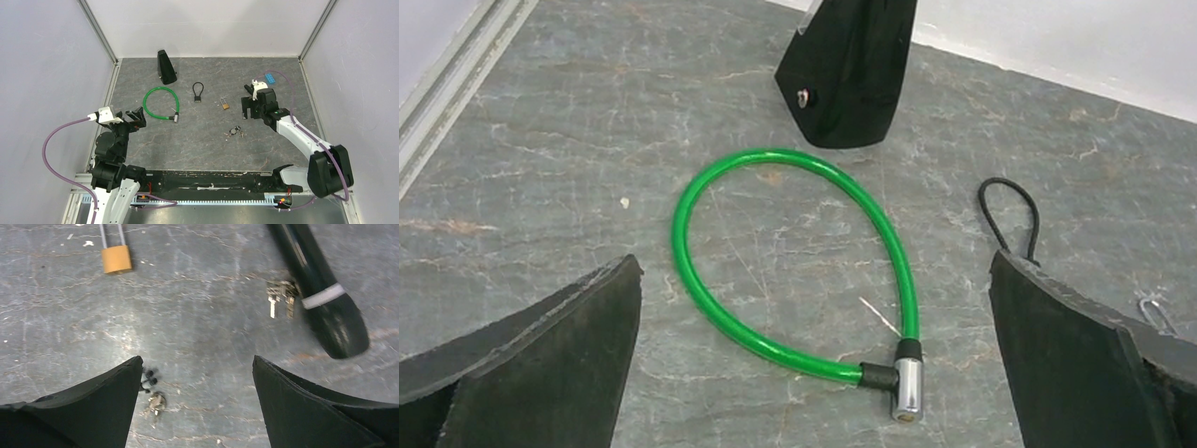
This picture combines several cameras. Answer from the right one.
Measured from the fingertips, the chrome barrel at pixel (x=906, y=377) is 306 millimetres away.
